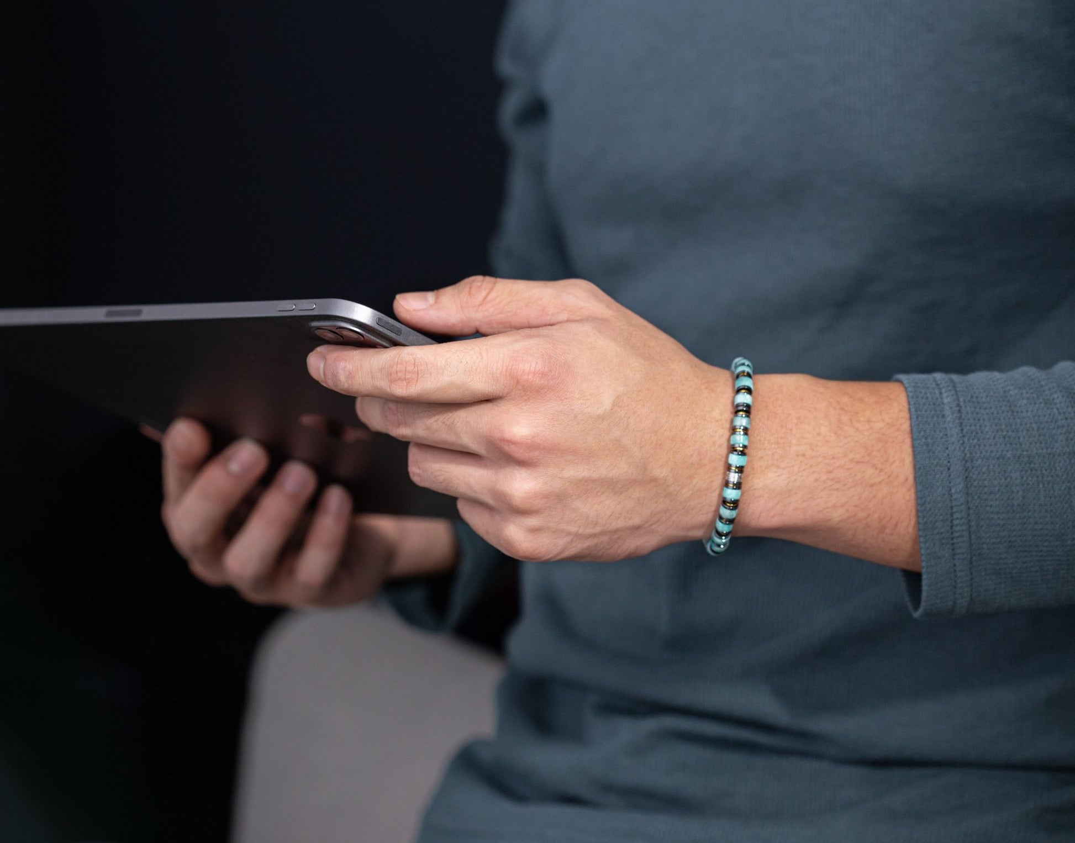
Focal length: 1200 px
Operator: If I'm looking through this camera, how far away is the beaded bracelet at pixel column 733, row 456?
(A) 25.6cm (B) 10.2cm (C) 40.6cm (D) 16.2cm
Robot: (C) 40.6cm
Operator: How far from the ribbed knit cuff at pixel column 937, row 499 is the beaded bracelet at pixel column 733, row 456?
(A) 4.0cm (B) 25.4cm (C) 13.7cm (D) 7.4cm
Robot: (D) 7.4cm
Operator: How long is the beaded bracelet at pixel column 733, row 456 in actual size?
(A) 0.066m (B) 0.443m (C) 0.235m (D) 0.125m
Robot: (A) 0.066m
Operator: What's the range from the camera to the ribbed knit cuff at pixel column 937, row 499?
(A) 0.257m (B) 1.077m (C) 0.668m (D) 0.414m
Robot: (D) 0.414m
